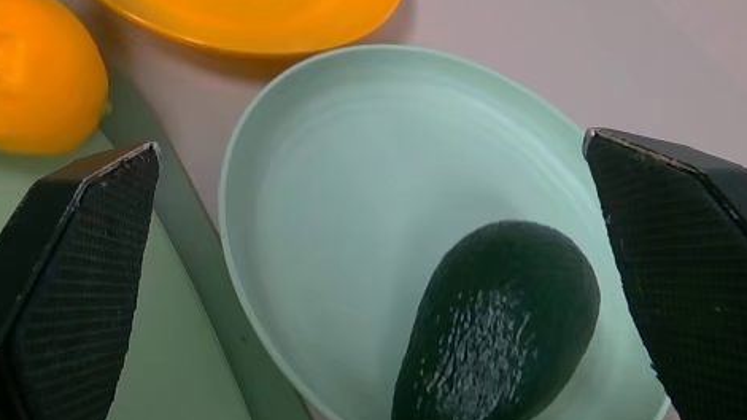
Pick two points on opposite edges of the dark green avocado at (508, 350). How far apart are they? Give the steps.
True size ≈ 5.4 cm
Opposite edges: (415, 316), (571, 374)
Size in pixels = √((571 − 415)² + (374 − 316)²) = 166 px
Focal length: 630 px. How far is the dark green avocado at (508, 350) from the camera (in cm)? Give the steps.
Distance = focal length × true size ÷ size in pixels = 630 × 5.4 ÷ 166 = 20.5 cm
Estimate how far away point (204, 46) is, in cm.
27.3
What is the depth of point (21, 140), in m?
0.205
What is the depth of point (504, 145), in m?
0.301
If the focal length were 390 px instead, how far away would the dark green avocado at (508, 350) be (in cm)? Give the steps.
Distance = focal length × true size ÷ size in pixels = 390 × 5.4 ÷ 166 = 12.7 cm
